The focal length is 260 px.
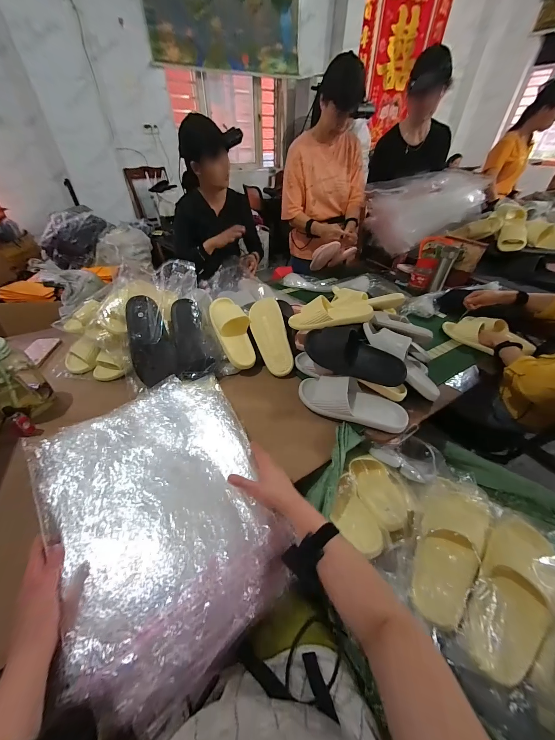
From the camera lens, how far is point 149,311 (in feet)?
2.41

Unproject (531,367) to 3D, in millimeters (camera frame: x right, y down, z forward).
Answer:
(710, -8, 737)

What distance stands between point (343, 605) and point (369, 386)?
471 mm

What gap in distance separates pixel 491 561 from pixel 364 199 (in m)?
1.61

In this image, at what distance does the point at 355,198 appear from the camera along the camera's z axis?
1.47 metres

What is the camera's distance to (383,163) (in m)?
1.62

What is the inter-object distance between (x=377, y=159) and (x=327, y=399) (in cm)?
173.0

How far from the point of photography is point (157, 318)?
0.74m

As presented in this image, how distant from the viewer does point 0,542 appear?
47.1 centimetres

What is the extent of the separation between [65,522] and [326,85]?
1743 millimetres

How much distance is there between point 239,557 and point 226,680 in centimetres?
16.5

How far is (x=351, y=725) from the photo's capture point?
15.01 inches

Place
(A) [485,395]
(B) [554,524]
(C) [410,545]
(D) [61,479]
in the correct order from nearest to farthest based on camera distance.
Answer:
(D) [61,479], (C) [410,545], (B) [554,524], (A) [485,395]

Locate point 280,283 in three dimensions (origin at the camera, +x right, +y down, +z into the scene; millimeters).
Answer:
(13, -440, 1339)

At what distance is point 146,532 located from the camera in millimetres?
444

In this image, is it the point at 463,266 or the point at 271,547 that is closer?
the point at 271,547

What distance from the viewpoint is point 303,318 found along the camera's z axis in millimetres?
822

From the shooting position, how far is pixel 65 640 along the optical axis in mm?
352

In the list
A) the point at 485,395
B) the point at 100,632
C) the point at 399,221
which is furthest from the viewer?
the point at 399,221

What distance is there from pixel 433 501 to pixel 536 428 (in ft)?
2.00

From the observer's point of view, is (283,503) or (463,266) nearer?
(283,503)

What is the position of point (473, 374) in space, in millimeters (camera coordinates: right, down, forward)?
(675, 15, 907)

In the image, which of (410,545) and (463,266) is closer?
(410,545)
